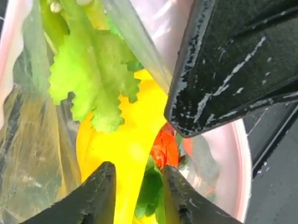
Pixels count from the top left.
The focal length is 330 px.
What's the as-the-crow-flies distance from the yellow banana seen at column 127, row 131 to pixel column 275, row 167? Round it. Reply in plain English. The distance is about 0.35 meters.
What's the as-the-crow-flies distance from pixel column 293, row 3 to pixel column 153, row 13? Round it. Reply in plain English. The distance is about 0.03 meters.
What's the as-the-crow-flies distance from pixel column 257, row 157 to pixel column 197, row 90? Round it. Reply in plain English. The distance is about 0.41 meters.
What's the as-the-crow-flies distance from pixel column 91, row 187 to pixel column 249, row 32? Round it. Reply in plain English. The distance is about 0.07 meters.
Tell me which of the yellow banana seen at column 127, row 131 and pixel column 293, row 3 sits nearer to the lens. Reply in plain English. Going with pixel column 293, row 3.
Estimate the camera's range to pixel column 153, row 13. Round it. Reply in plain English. 0.09 meters, roughly.
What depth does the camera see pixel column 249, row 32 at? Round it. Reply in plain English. Looks like 0.08 meters.
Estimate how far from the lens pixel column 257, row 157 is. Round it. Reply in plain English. Roughly 0.47 meters.
